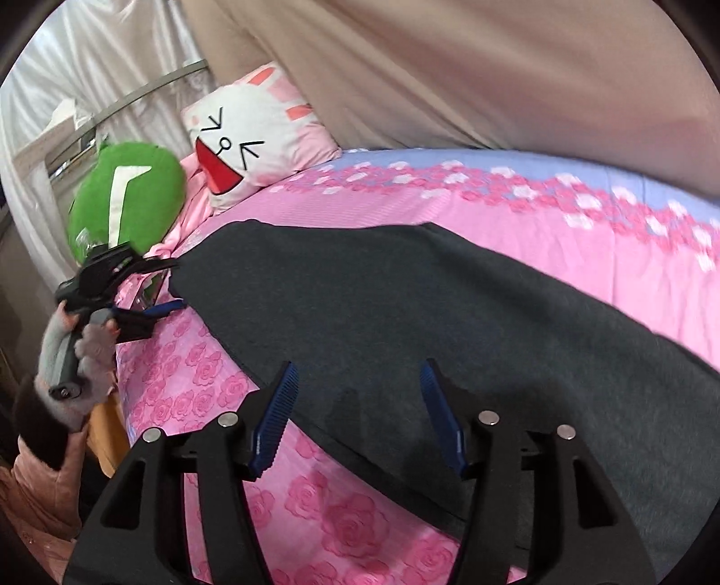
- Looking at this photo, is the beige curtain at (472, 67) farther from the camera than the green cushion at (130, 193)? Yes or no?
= no
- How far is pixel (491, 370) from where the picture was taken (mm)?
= 151
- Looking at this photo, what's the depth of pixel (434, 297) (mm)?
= 204
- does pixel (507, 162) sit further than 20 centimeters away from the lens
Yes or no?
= yes
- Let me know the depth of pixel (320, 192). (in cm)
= 48
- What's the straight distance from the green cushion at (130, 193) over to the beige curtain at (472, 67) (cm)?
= 73
